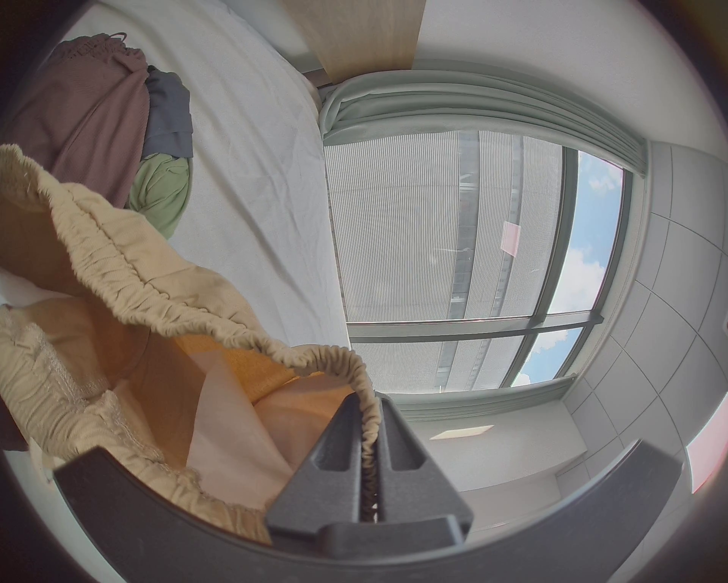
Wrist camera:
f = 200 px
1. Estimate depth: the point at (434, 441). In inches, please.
The z-distance from the camera to the point at (434, 441) is 65.6 in.
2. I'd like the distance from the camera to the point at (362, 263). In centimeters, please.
The z-distance from the camera to the point at (362, 263) is 131.4 cm.
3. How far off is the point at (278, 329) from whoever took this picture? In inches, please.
In this image, the depth of the point at (278, 329) is roughly 20.4 in.
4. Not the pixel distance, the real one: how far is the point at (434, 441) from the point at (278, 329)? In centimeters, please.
The point at (278, 329) lies at a distance from the point at (434, 441) of about 208.9 cm.
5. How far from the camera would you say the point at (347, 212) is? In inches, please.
The point at (347, 212) lies at roughly 45.3 in from the camera.
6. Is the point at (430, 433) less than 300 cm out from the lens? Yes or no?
yes
